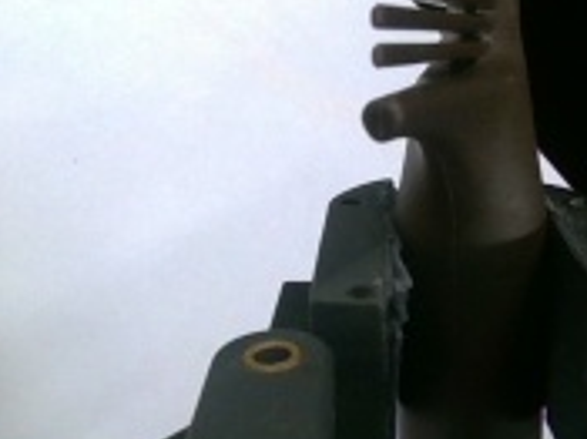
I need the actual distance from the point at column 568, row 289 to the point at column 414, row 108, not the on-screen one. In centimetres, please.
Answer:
Looks like 2.8 cm.
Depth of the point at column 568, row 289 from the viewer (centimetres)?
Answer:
8.2 cm or so.
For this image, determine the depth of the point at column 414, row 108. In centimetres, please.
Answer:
About 8.1 cm.
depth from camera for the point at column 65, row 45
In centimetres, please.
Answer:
It's 26.5 cm away.
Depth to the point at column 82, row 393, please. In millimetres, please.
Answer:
Estimated at 206 mm.
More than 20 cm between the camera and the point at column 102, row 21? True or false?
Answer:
True.
